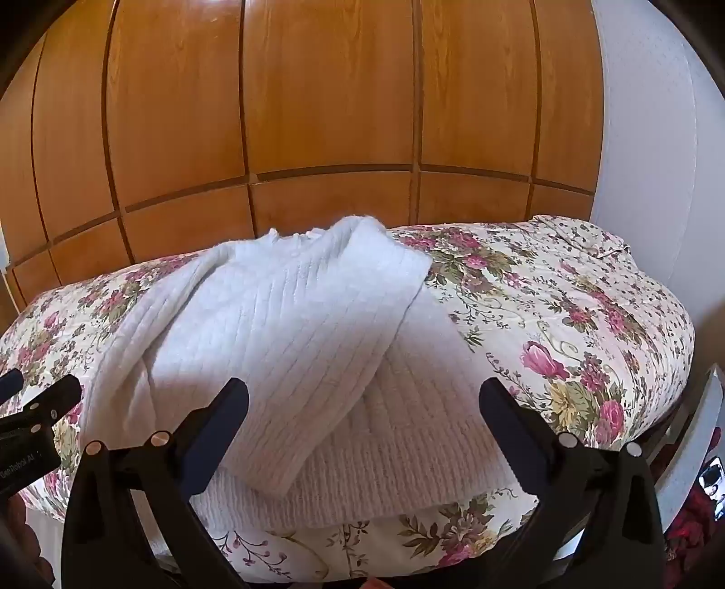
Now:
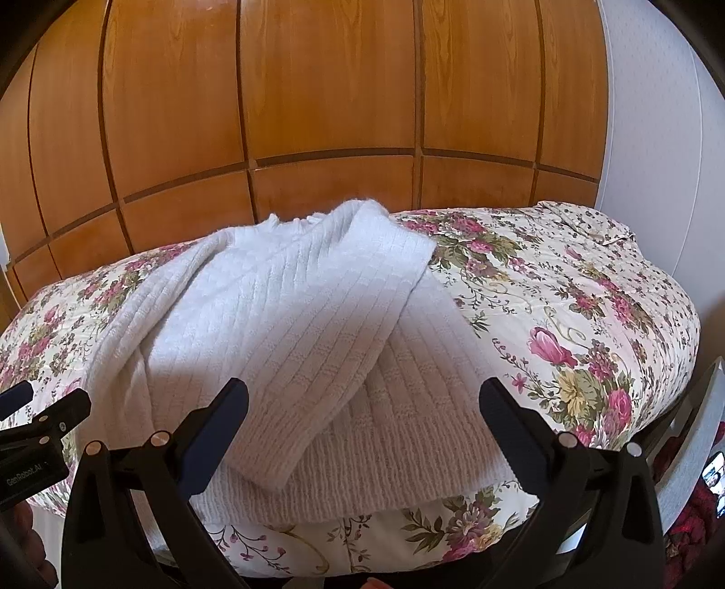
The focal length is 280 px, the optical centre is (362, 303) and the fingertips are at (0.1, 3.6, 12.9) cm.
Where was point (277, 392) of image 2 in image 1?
[279, 404]
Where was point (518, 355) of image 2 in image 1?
[511, 369]
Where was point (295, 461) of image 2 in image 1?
[296, 469]
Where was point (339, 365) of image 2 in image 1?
[338, 379]
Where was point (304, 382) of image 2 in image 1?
[304, 395]
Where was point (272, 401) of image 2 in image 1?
[273, 413]
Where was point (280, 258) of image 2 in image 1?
[280, 273]
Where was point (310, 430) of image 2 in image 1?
[310, 441]
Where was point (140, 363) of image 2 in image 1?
[144, 373]
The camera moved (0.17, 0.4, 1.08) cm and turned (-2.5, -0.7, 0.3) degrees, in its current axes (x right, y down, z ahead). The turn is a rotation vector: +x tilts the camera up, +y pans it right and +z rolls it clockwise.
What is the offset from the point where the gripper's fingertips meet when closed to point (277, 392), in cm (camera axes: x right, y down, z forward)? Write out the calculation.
In image 1: (279, 404)
Lens distortion: small
Without the rotation = (279, 404) rotated by (2.5, 0.7, -0.3) degrees = (284, 390)
Shift in x = 284 − 277 = 7 px, too small to triangulate
Depth by eye ≈ 20.2 cm
Right of the camera ≈ -6.6 cm
Down from the camera ≈ 6.9 cm
From the fingertips = (right, down, depth) − fingertips = (-6.6, 6.9, 20.2) − (0.1, 3.6, 12.9) = (-6.7, 3.3, 7.3) cm
Would the fingertips close on that exact spot? no
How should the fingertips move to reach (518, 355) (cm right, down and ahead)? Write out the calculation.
In image 1: (511, 369)
Lens distortion: too large to triangulate
Depth by eye ≈ 25.2 cm
Right of the camera ≈ 16.0 cm
Down from the camera ≈ 5.4 cm
From the fingertips = (right, down, depth) − fingertips = (16.0, 5.4, 25.2) − (0.1, 3.6, 12.9) = (15.9, 1.8, 12.3) cm
Would the fingertips close on that exact spot? no
